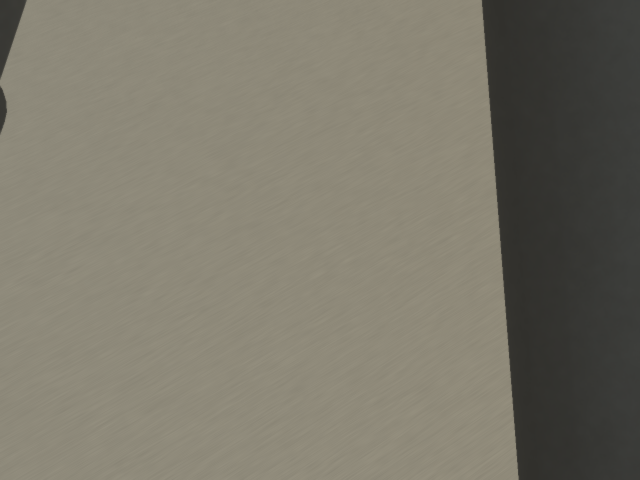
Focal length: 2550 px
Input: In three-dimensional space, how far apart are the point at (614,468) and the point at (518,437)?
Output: 3 centimetres
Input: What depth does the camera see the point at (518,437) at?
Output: 71 centimetres
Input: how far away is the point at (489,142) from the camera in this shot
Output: 177 centimetres
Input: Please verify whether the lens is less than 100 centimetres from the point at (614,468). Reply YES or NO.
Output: YES
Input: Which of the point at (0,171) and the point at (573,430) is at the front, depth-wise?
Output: The point at (573,430)
